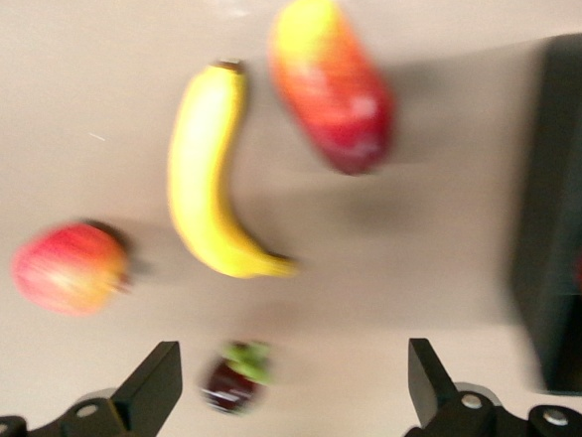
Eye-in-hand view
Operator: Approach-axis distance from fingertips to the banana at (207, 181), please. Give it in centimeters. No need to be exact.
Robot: about 14 centimeters
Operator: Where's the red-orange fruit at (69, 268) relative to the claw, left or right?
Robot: left
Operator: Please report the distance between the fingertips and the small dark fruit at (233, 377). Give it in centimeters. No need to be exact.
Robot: about 26 centimeters
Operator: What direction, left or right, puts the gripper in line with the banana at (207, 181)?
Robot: left
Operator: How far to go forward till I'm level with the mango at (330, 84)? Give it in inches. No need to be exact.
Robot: about 3 inches
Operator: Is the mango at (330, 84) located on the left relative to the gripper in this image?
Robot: nope
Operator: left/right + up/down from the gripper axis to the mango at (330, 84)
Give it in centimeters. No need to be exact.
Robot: 2 centimeters to the right, then 13 centimeters up
